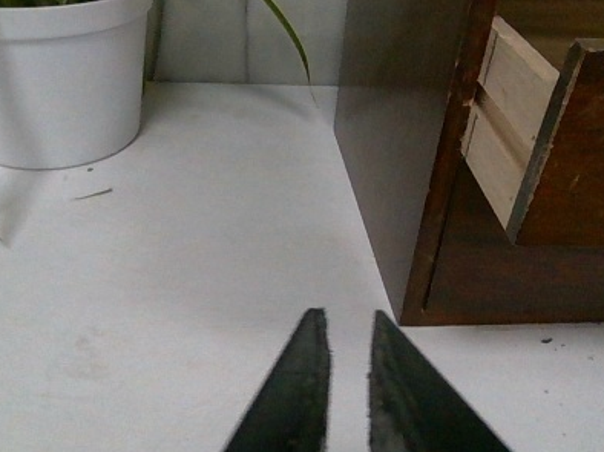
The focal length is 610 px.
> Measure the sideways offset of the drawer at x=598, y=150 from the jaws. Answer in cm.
Right by 8.9 cm.
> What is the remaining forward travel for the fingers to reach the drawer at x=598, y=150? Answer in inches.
3.8 in.
